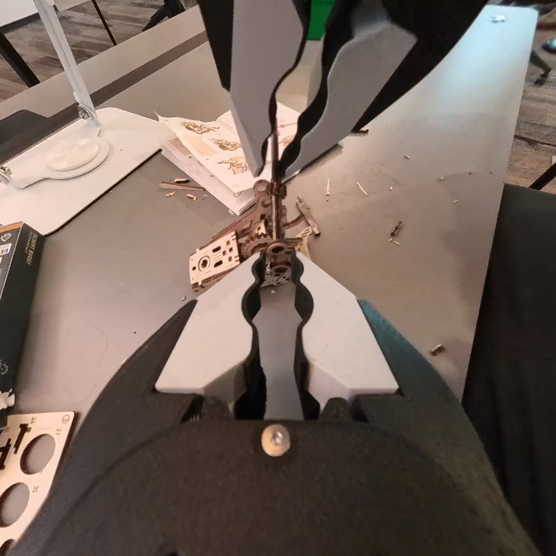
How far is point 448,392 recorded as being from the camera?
62mm

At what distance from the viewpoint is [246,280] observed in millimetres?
106

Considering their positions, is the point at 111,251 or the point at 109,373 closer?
the point at 109,373

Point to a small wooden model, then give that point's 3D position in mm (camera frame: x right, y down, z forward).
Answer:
(216, 261), at (-48, -12, 181)

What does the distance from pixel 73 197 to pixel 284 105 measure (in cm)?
29.8

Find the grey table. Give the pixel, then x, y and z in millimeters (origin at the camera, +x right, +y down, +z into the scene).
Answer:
(421, 150), at (171, -152, 278)

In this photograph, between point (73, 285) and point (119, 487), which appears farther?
point (73, 285)

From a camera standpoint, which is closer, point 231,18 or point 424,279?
point 231,18

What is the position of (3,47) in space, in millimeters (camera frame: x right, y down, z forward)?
(-1430, -1199, 1214)

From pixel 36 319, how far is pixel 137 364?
211 millimetres

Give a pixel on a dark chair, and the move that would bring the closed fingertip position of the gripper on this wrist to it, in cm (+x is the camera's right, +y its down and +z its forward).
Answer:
(511,331), offset (17.2, 5.5, 2.1)

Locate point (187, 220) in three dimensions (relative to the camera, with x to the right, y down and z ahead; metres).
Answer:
(-0.095, -0.061, 0.246)

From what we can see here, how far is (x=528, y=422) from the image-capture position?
0.144m

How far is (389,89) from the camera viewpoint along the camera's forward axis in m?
0.099

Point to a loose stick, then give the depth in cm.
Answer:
[307,215], 23.5 cm

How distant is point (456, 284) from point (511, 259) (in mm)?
59

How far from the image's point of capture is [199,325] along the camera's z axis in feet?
0.269

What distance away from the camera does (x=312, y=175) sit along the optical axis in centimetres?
26.9

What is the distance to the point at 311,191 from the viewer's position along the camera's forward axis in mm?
256

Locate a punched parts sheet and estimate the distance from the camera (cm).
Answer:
[30, 451], 15.4 cm

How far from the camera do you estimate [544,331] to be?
17.0 centimetres

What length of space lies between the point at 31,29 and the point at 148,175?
4.705 metres

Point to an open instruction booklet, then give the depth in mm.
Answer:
(210, 150), 264 mm
